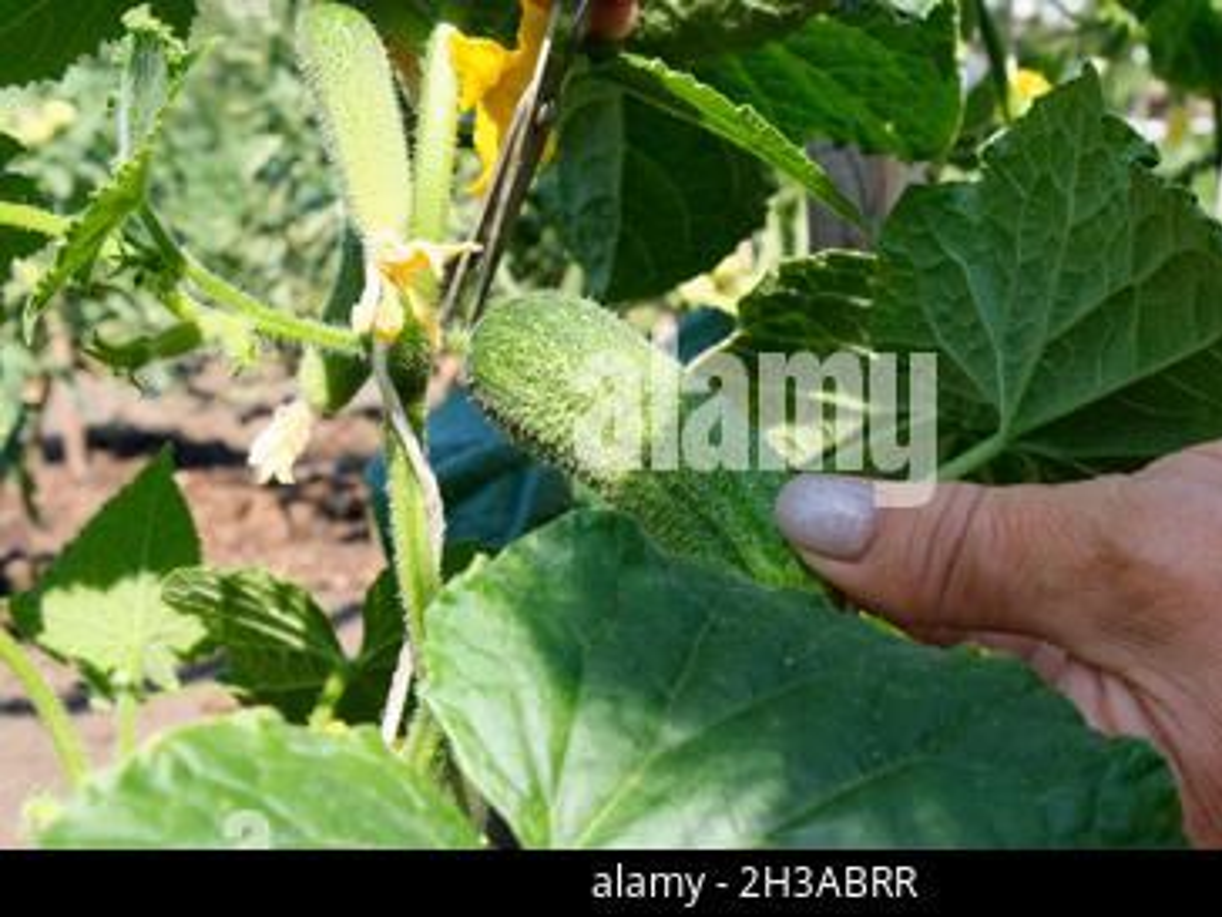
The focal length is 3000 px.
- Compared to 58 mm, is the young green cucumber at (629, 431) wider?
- no
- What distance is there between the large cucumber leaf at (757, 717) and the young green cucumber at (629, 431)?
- 111 mm
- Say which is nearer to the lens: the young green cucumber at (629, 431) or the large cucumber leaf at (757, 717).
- the large cucumber leaf
